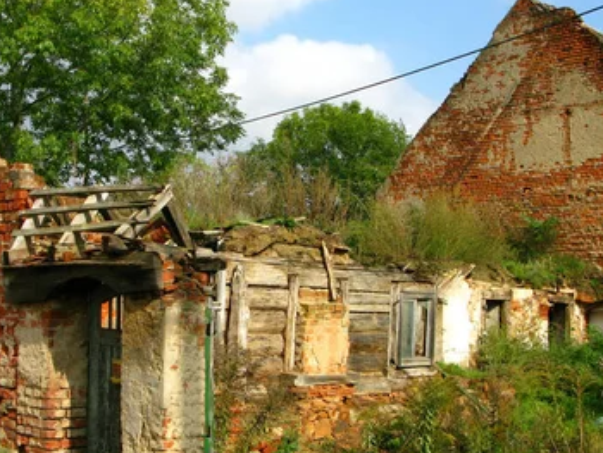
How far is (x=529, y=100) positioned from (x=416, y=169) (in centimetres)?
344

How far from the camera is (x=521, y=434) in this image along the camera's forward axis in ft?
35.2

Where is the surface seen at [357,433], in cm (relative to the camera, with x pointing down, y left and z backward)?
(297, -80, -1267)

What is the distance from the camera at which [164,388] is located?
297 inches

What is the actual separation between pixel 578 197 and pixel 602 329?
2.95 metres

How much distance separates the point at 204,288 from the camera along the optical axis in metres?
7.92

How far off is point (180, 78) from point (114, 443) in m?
13.8

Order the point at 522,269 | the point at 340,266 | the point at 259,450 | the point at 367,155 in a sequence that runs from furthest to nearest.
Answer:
the point at 367,155 → the point at 522,269 → the point at 340,266 → the point at 259,450

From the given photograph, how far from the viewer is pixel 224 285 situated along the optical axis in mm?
12008

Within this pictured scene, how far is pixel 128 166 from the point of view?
69.3 ft

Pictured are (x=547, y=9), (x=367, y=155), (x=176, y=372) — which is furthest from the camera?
(x=367, y=155)

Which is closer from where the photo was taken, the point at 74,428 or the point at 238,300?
the point at 74,428

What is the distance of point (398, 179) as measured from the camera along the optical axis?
23306 mm

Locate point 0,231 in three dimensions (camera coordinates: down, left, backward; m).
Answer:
(0.05, 3.19, -9.18)

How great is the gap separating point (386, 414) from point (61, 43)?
11529 mm

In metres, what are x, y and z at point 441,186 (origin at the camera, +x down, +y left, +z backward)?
(-0.97, -3.44, -21.99)

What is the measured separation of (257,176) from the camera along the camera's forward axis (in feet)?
73.5

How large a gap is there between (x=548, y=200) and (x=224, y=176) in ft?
24.0

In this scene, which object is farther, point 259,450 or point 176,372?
point 259,450

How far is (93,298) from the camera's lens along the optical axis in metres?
8.72

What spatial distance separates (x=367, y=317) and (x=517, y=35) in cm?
1010

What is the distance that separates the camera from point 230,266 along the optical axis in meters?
12.0

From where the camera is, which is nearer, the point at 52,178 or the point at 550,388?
the point at 550,388
